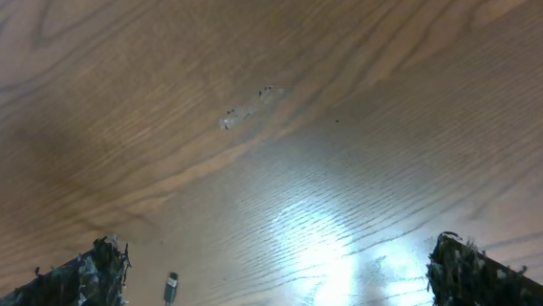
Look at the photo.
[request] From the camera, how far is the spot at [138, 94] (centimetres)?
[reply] 36
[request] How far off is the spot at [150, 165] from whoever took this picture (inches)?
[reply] 15
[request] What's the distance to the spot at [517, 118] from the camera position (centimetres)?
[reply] 30
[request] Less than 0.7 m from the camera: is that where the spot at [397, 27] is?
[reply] yes
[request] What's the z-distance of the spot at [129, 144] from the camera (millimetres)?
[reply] 381
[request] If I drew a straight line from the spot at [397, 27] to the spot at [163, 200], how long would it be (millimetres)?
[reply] 329
